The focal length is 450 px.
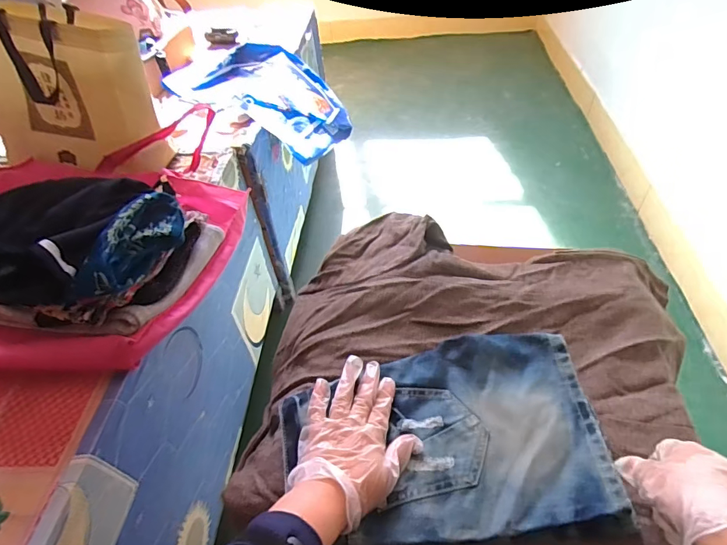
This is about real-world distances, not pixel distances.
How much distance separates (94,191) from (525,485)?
0.617m

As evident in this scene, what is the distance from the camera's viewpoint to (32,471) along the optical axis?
1.530ft

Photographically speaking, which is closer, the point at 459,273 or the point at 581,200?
the point at 459,273

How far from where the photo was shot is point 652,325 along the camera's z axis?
62.6 cm

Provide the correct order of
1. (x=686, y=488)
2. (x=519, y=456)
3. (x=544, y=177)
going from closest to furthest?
(x=686, y=488) < (x=519, y=456) < (x=544, y=177)

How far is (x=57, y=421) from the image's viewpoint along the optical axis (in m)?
0.507

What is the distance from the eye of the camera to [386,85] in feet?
7.182

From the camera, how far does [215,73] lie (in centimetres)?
115.2

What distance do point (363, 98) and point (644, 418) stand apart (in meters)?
1.878

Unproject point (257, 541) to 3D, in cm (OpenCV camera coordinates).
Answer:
(-8.9, 22.5, 37.3)

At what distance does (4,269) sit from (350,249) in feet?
1.514

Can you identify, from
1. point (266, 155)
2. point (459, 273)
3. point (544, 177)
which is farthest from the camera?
point (544, 177)

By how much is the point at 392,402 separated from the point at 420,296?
0.569ft

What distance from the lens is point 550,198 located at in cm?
153.4

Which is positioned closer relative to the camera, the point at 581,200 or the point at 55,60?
the point at 55,60

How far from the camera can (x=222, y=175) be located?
85.2 centimetres

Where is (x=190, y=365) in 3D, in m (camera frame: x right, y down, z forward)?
(-0.270, 0.146, 0.696)

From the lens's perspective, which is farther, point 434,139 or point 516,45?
point 516,45

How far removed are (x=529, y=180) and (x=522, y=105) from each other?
507 mm

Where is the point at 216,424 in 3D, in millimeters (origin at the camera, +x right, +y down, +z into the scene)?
(-255, 262, 771)

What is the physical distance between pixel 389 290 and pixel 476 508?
310 mm

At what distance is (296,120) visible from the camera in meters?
1.054

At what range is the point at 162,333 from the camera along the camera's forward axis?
56.7 cm
